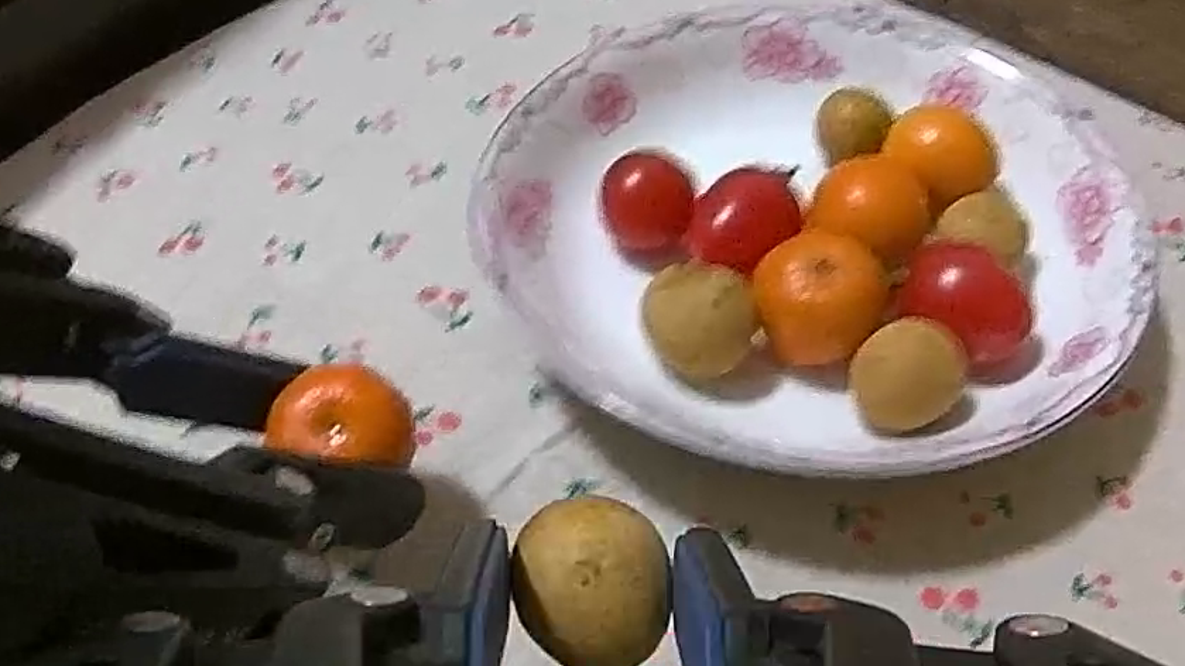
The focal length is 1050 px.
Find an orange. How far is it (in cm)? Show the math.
Pixel: (822, 289)
Edges: (805, 232), (842, 361)
Apparent span = sqrt((842 - 805)**2 + (361 - 232)**2) = 134 px
Physical span ~ 3.3 cm
Depth = focal length * physical span / apparent span = 1050 * 3.3 / 134 = 25.9 cm
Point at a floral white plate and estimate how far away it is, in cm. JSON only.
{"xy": [728, 86], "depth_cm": 32.9}
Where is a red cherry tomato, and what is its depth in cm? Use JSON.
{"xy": [955, 284], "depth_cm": 24.4}
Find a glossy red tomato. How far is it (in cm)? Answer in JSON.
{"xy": [752, 208], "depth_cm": 26.9}
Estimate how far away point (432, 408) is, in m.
0.268
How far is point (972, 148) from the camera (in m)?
0.276
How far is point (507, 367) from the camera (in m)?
0.276
